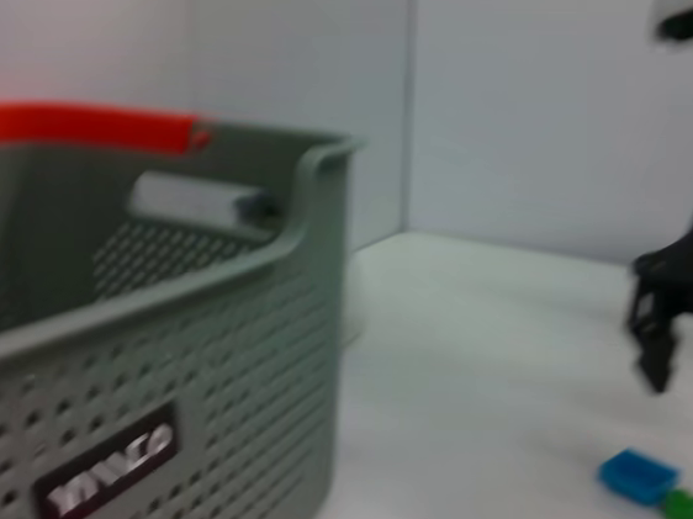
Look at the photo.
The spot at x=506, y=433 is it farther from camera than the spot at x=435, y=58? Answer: No.
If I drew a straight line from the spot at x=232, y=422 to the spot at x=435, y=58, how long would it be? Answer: 28.1 inches.
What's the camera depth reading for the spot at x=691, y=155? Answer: 31.8 inches.
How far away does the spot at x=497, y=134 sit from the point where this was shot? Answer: 35.5 inches.
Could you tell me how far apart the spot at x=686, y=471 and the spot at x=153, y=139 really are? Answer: 14.5 inches.
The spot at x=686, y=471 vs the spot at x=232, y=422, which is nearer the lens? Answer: The spot at x=232, y=422.
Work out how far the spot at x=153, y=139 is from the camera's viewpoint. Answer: 17.5 inches.
